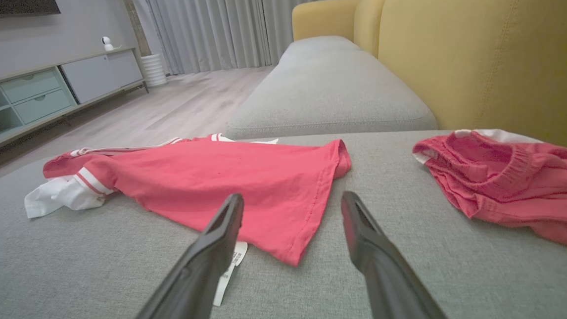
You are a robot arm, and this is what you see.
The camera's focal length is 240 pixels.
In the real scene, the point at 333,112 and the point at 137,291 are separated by 0.537 m, point to point.
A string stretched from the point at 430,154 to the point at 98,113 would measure 2.925 m.
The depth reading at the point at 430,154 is 0.296 m.
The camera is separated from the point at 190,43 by 3.701 m.
